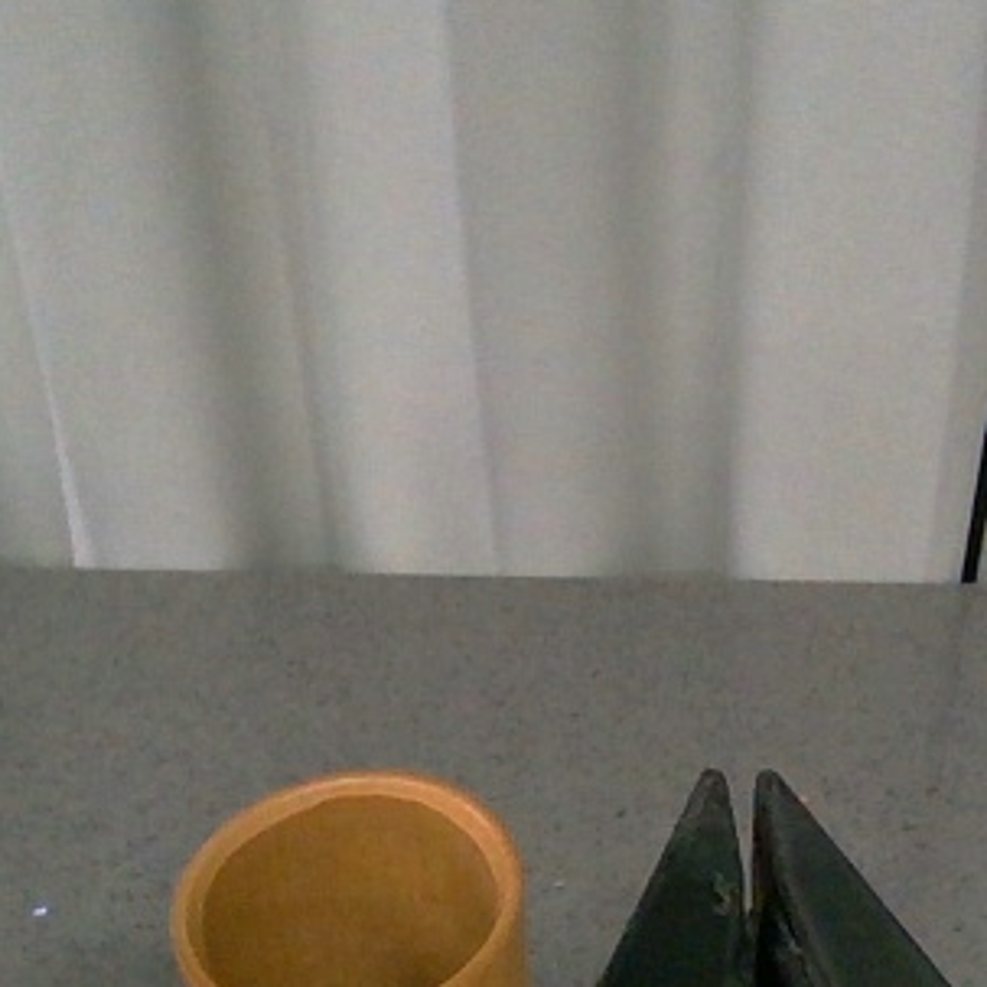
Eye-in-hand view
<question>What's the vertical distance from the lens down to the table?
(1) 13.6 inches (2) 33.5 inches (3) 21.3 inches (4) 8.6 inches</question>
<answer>(1) 13.6 inches</answer>
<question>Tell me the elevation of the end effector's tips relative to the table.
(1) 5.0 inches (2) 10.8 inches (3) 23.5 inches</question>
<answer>(2) 10.8 inches</answer>
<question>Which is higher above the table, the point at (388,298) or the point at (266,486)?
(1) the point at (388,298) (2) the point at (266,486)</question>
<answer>(1) the point at (388,298)</answer>
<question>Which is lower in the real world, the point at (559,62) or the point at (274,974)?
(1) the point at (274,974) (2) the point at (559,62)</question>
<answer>(1) the point at (274,974)</answer>
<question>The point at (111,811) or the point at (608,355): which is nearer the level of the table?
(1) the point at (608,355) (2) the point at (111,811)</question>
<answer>(2) the point at (111,811)</answer>
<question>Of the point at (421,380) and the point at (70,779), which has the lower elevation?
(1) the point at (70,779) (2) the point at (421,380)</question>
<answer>(1) the point at (70,779)</answer>
